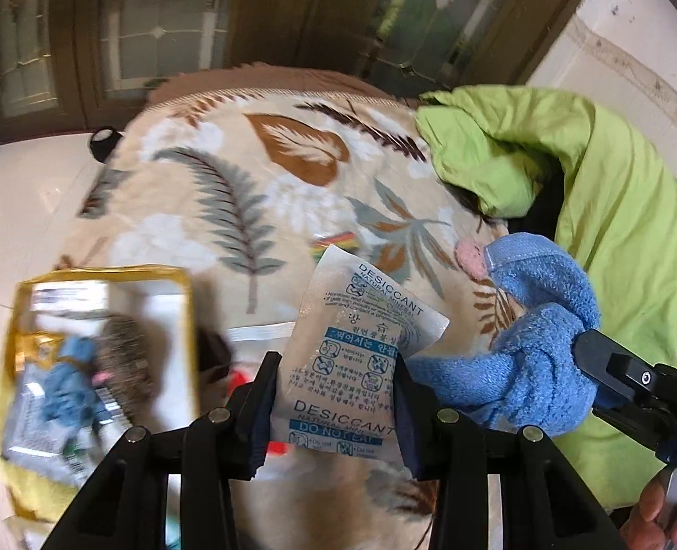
What's the camera's distance to the leaf-patterned blanket @ (x=223, y=190)? If it isn't there, say "NOT_FOUND". -> 28.1 centimeters
Is point (x=187, y=320) nearer than 8.2 centimeters to the camera or not? -> no
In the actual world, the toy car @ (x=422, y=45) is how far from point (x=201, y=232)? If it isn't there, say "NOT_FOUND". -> NOT_FOUND
Where in the image do you see the desiccant packet, and how far from the camera (in cm)? If it isn't there, say "NOT_FOUND". -> (x=361, y=342), 9.9 centimeters
Checking: how far is point (x=352, y=531) from my camera right now? -> 16.8 centimeters
